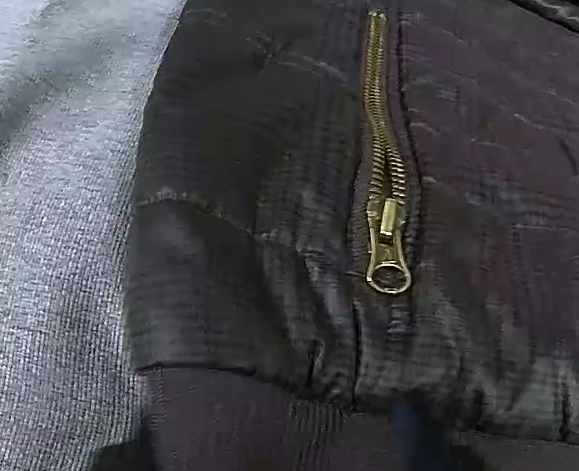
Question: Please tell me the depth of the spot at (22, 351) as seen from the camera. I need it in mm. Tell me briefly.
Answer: In camera coordinates, the spot at (22, 351) has a depth of 108 mm.

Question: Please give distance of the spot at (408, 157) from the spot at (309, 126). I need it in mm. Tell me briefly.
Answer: As the crow flies, the spot at (408, 157) to the spot at (309, 126) is 29 mm.

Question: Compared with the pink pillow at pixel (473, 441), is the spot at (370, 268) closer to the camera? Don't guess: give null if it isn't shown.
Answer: null

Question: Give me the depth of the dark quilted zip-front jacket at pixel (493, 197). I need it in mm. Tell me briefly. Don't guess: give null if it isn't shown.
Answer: The dark quilted zip-front jacket at pixel (493, 197) appears at a camera distance of 140 mm.

